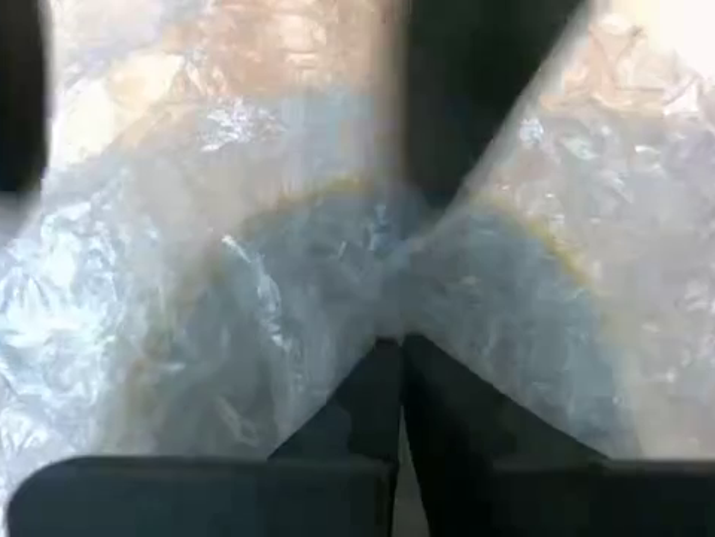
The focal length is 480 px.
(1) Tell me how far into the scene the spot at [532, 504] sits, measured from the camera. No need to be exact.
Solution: 5 cm
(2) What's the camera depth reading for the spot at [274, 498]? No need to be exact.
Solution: 3 cm
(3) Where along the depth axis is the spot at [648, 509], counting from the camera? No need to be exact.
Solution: 4 cm
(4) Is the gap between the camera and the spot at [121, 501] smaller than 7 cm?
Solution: yes
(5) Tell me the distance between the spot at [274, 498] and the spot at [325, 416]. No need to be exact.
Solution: 3 cm
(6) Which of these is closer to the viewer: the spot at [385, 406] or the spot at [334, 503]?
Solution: the spot at [334, 503]
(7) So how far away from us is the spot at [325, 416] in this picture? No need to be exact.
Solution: 7 cm
